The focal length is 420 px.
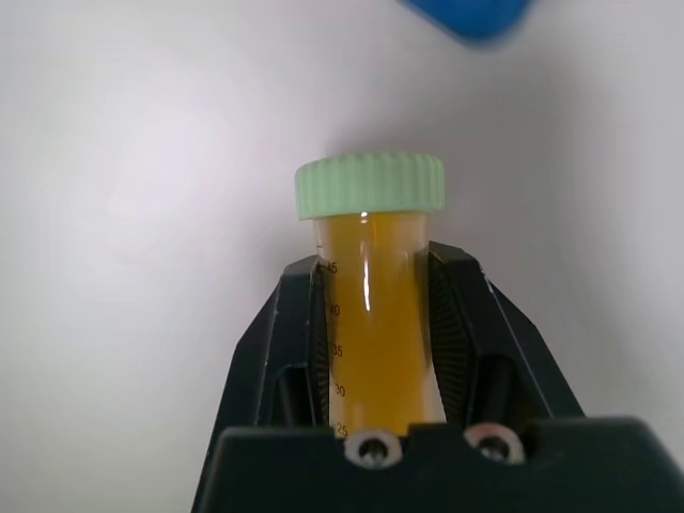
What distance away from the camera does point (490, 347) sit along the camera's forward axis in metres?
0.065

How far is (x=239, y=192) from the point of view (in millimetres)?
119

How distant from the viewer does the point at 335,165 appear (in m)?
0.084

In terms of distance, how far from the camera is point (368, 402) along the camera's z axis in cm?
8.9

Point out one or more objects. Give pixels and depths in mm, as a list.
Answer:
- pale green screw cap (371,185): 82 mm

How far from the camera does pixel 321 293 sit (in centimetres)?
9.0

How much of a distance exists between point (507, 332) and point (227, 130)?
0.091m

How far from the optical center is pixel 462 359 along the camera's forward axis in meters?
0.069

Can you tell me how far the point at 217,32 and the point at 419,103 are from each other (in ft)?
0.198

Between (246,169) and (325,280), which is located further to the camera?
(246,169)

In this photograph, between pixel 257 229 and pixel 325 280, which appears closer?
pixel 325 280

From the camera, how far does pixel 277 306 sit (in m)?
0.077

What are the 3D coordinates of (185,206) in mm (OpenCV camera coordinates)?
(-42, -14, 119)

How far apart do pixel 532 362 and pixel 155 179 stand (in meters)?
0.104

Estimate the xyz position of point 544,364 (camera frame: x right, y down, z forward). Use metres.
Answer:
(0.032, 0.017, 0.064)

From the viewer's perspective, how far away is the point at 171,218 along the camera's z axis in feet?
0.389

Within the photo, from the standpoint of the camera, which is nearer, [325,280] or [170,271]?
[325,280]

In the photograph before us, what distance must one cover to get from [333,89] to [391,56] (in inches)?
0.75
